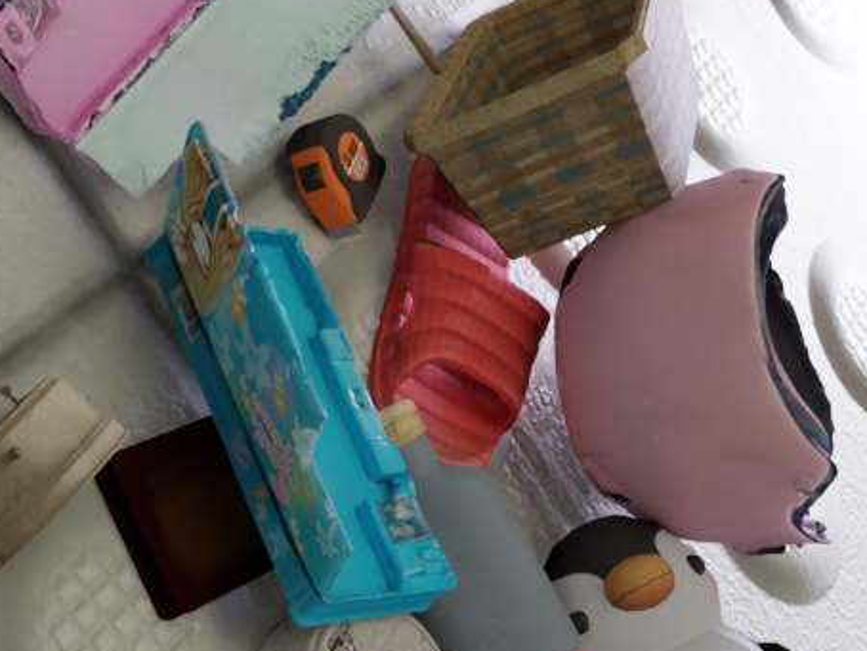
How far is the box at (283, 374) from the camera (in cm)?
86.6
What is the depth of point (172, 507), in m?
0.88
